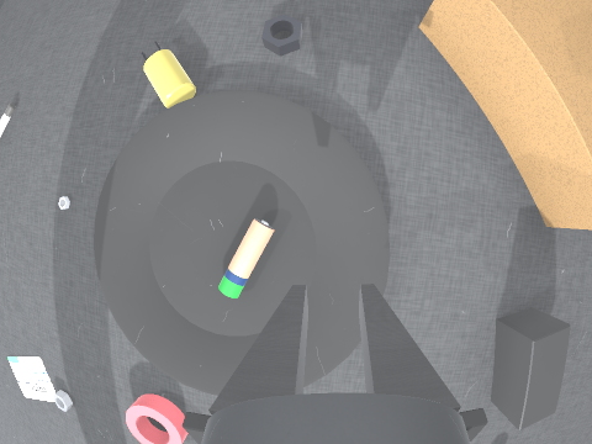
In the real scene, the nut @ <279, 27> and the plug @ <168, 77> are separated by 0.085m, point to point.
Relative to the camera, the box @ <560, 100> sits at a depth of 0.108m.
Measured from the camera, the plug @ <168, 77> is 0.173m away.
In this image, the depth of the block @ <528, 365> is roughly 0.140m.
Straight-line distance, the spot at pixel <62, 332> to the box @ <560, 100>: 0.412m.
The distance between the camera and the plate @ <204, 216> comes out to 0.194m.
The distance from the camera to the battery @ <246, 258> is 0.178m.
